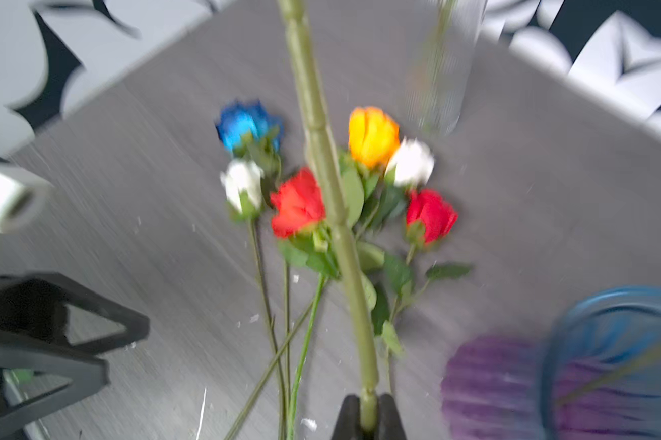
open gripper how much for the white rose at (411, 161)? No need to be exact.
Somewhere near 2 in.

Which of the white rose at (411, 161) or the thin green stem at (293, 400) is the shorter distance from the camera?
I'd say the thin green stem.

